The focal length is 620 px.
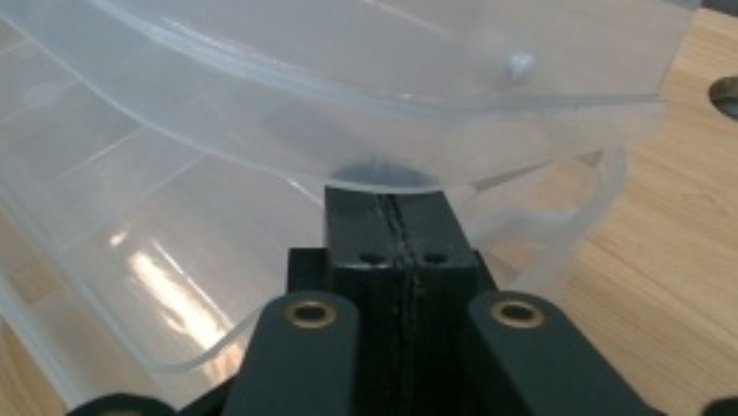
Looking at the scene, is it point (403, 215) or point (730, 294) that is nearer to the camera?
point (403, 215)

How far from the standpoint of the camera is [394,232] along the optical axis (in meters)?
0.094

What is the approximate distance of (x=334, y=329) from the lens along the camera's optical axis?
7.2 centimetres

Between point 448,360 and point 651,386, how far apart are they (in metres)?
0.215

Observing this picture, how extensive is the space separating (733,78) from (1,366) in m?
0.443

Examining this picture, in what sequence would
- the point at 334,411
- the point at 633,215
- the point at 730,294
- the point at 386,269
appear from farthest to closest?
the point at 633,215 → the point at 730,294 → the point at 386,269 → the point at 334,411

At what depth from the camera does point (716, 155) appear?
1.165ft

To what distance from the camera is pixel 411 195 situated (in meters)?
0.115

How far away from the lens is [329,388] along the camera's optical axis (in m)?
0.062

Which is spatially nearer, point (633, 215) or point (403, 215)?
point (403, 215)

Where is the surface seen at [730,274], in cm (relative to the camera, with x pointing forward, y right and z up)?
(30.2, 16.8, -3.1)

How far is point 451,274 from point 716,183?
30.9 centimetres

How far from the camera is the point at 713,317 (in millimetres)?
287

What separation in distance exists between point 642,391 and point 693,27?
0.944ft

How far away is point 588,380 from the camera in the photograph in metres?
0.064

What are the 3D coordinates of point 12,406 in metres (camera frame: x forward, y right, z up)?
(0.261, -0.154, -0.086)

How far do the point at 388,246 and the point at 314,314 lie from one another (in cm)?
1.8

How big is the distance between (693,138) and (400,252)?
13.12 inches

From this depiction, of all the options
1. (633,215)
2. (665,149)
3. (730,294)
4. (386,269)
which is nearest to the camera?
(386,269)

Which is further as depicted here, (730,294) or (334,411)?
(730,294)

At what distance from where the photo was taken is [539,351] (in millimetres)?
69

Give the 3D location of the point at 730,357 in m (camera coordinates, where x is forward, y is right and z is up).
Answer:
(0.275, 0.151, -0.062)

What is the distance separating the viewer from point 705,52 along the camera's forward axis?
0.417m
